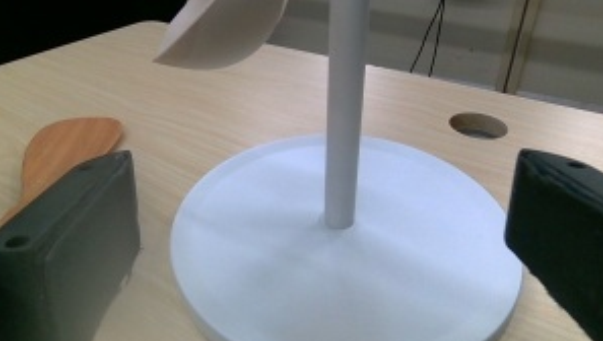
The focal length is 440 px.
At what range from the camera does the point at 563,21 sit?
1.26 meters

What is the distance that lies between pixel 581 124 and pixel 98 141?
16.89 inches

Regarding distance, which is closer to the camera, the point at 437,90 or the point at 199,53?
the point at 199,53

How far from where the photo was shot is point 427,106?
0.44 metres

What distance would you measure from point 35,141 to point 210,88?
17.9 centimetres

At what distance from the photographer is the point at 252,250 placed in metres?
0.26

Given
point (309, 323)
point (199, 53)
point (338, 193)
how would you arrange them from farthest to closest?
1. point (338, 193)
2. point (309, 323)
3. point (199, 53)

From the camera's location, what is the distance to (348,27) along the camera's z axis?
0.21 meters

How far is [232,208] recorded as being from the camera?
0.955 feet

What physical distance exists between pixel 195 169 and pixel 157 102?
0.466 feet

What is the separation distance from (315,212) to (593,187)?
0.699ft

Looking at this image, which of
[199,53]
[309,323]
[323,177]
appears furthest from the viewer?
[323,177]

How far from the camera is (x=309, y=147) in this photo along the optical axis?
13.99 inches

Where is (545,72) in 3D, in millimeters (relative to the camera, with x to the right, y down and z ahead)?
(737, -300, 1352)

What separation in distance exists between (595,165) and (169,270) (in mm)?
325

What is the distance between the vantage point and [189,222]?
27.8cm

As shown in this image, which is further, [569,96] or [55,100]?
[569,96]

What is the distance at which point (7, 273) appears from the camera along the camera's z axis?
0.198 feet

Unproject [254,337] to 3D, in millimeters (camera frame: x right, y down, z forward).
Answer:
(-22, 78, 211)

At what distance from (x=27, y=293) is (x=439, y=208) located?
0.856 feet

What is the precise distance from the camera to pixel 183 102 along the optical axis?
0.45 meters

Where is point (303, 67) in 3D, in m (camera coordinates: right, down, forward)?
(0.002, -0.123, 0.521)

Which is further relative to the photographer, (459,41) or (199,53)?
(459,41)
